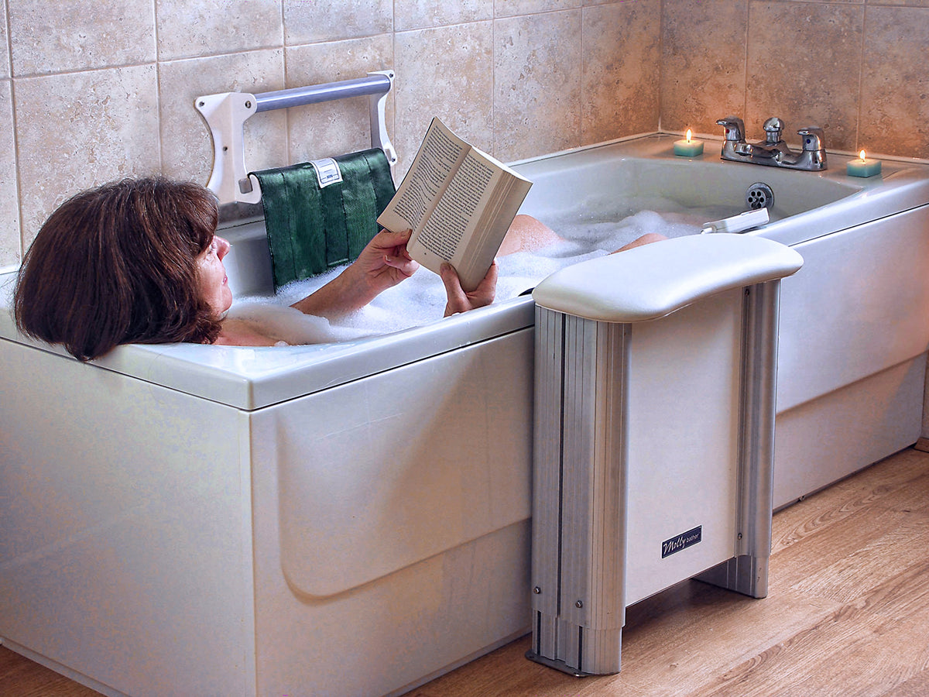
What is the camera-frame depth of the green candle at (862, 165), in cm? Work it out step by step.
Edge pixels: (846, 164), (881, 164)
Physical size across the line of sight ≈ 7.1 cm
Apparent size = 881 - 846 = 35 px
Focal length ≈ 1210 px
Distance from the camera = focal length * physical size / apparent size = 1210 * 7.1 / 35 = 245.5 cm
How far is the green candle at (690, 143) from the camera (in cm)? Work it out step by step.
Edge pixels: (673, 143), (703, 143)
Physical size across the line of sight ≈ 6.9 cm
Apparent size = 703 - 673 = 30 px
Distance from the camera = focal length * physical size / apparent size = 1210 * 6.9 / 30 = 278.3 cm
